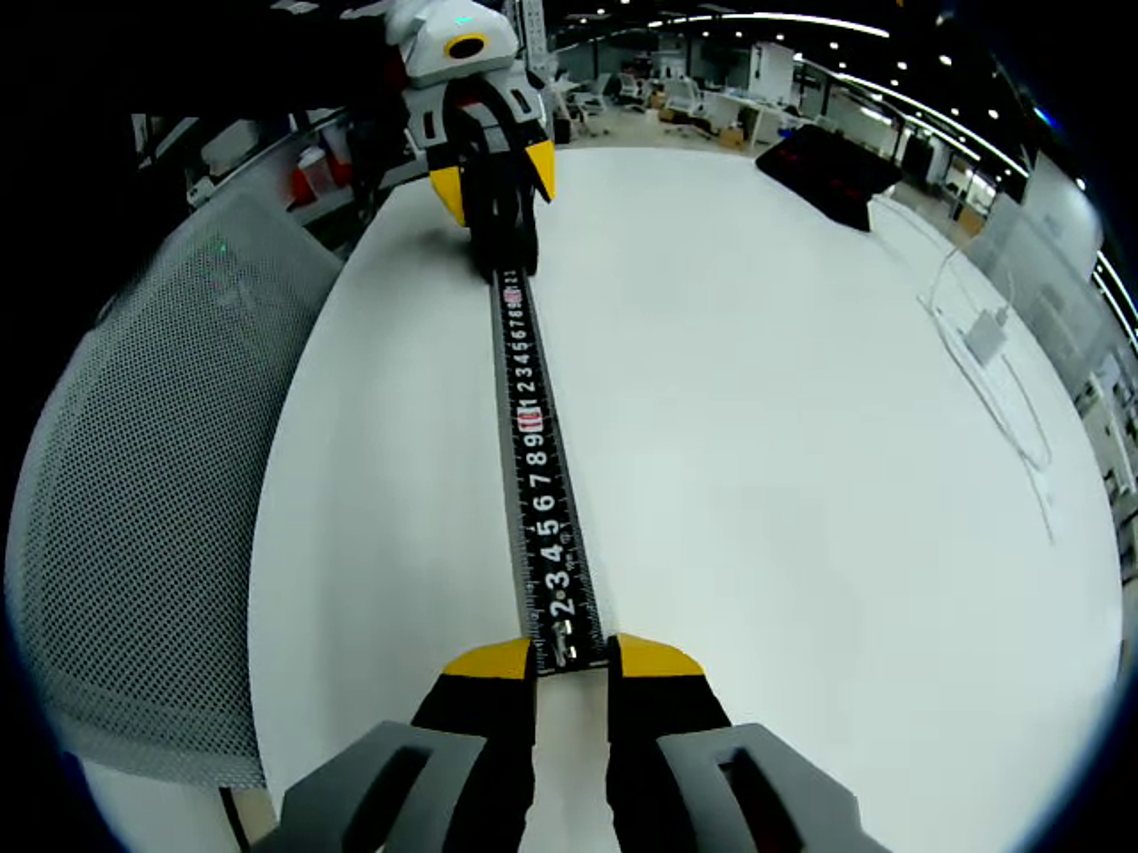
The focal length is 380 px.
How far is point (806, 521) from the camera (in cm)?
14.4
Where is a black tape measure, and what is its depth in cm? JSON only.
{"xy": [562, 621], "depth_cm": 11.8}
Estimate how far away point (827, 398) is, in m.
0.18
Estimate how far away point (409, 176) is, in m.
0.82
